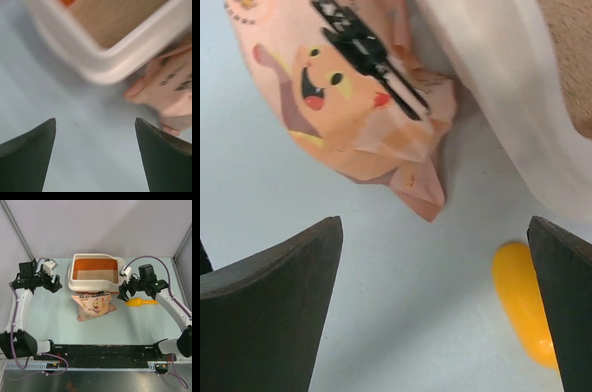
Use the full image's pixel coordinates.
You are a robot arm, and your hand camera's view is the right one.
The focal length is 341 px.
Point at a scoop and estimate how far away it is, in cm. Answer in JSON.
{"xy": [525, 304], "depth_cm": 30.6}
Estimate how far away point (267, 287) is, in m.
0.09
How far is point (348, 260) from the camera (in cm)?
34.8
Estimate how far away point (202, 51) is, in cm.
38.0
